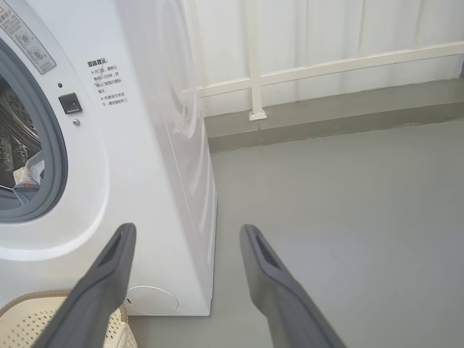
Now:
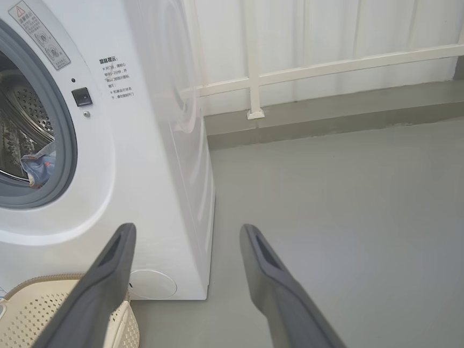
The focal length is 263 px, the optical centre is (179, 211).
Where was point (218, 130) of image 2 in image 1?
[219, 132]
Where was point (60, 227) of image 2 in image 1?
[53, 241]
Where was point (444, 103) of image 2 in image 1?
[453, 102]
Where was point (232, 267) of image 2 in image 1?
[236, 278]
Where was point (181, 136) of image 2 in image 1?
[181, 141]
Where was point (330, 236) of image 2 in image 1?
[339, 244]
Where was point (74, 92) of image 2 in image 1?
[61, 98]
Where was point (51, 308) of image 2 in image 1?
[46, 325]
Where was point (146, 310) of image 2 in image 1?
[145, 326]
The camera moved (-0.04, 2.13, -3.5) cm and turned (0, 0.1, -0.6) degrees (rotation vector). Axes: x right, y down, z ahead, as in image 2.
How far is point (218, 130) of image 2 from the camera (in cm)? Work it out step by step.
Same point in image 1: (219, 132)
Lens distortion: small
Without the rotation = (219, 132) rotated by (0, -0.1, 0.6) degrees = (219, 132)
Shift in y = 132 − 130 = 2 px, too small to triangulate
Depth ≈ 121.0 cm
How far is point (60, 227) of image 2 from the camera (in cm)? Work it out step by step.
Same point in image 1: (53, 241)
Lens distortion: small
Without the rotation = (53, 241) rotated by (0, -0.1, 0.6) degrees = (52, 240)
Shift in y = 240 − 227 = 13 px
Pixels from centre = 240 − 211 = 29 px
Depth = (focal length × move down − pixels from centre × move ahead) / shift = (263 × 2.13 − 29 × (-3.5)) / 13 = (560.19 − (-101.5)) / 13 = 661.69 / 13 = 50.9 cm
